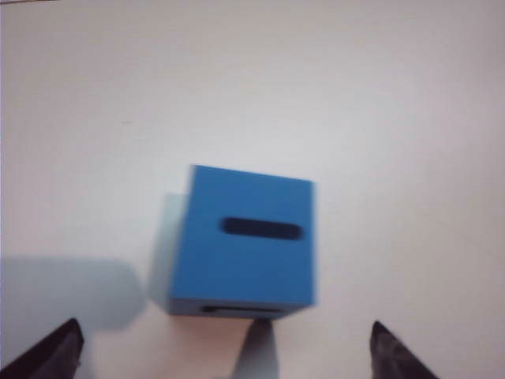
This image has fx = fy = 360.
would 0.77 in of forward travel leave the gripper short of the light blue block at 244,241
Yes
